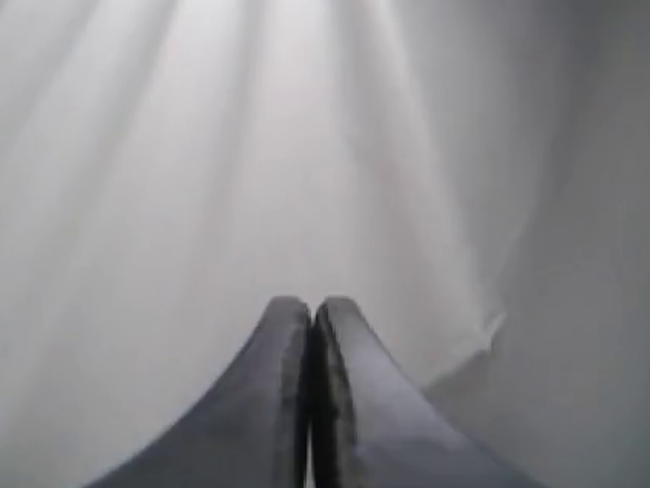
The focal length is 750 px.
The picture puts pixel (393, 461) at a depth of 7.2 centimetres.
The picture puts pixel (526, 341) at a depth of 84.8 centimetres.
The picture puts pixel (630, 109) at a depth of 79.0 centimetres.
